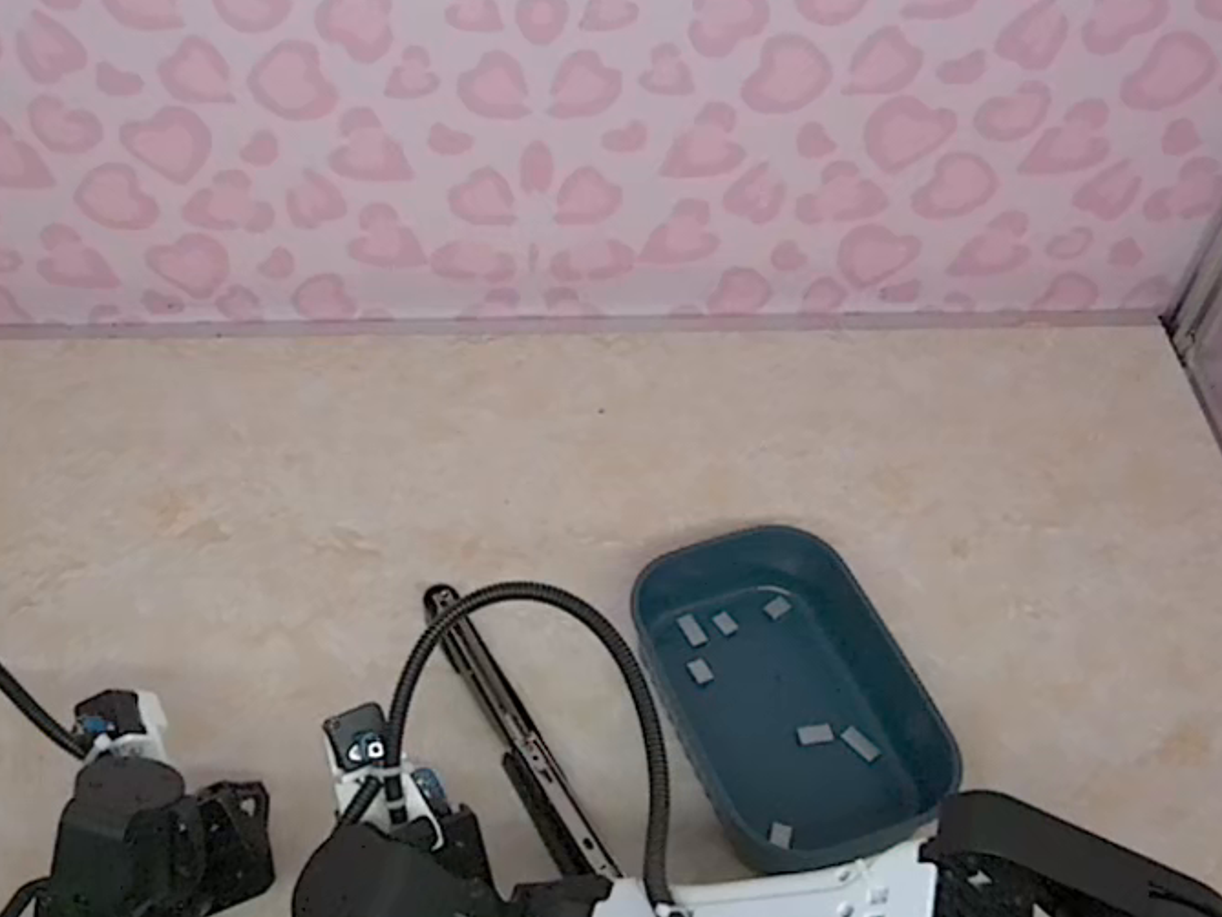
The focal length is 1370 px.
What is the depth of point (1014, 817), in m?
0.507
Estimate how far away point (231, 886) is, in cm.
80.8
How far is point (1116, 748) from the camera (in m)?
0.970
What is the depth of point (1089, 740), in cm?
97.5
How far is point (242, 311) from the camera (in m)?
1.259
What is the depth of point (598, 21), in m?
1.040
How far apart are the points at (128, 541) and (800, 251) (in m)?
0.632
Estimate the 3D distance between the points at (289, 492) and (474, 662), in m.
0.235
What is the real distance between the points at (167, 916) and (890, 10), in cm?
81.3
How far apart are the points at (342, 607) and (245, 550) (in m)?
0.100
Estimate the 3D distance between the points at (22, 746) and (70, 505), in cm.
37.0
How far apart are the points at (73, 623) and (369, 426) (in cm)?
29.3
